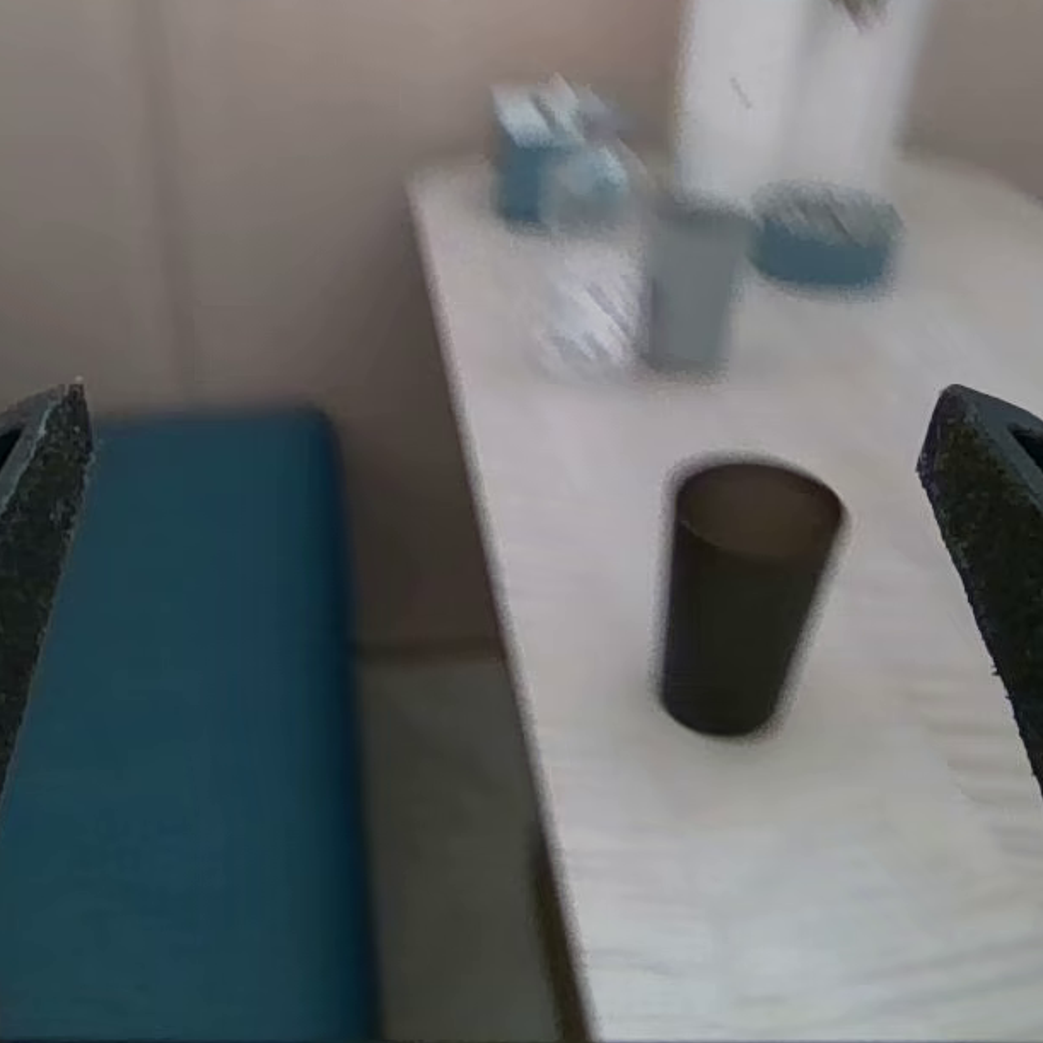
Question: Does the cup fit in 30 mm of space side to side? Write 1 for yes and 0 for no.
Answer: 0

Question: How long is the cup physically?
Answer: ~124 mm

